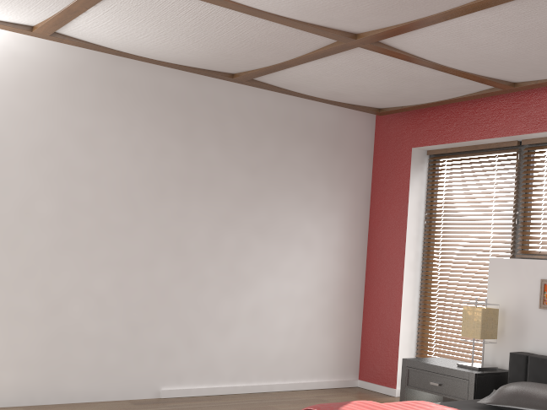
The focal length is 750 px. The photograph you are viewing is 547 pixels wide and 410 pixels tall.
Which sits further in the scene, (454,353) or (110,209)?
(454,353)

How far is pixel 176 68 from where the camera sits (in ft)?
17.5

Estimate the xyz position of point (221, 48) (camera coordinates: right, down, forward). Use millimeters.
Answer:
(-307, -935, 4584)

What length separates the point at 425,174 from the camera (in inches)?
251

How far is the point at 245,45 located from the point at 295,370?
2889mm

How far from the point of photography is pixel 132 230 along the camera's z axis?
215 inches

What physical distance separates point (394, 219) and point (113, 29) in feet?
9.73

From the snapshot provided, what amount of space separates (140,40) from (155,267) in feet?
5.70

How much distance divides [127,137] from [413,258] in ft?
8.35

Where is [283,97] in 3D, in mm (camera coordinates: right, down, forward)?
(84, -877, 6200)

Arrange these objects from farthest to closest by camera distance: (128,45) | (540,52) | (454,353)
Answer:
(454,353), (128,45), (540,52)

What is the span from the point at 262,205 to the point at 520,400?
2725mm

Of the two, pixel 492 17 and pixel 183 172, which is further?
pixel 183 172

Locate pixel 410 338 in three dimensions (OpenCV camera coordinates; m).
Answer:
(1.16, 1.14, 6.25)

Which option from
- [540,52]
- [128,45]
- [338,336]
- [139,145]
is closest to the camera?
[540,52]

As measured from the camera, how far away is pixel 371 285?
6.55 meters

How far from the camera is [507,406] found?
13.3ft

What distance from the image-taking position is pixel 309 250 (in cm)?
631

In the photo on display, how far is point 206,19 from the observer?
4.14 meters

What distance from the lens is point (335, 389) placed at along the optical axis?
6.35 m

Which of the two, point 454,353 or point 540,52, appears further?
point 454,353

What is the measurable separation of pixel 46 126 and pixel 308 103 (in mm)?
2180

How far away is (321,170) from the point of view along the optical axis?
6.39 m
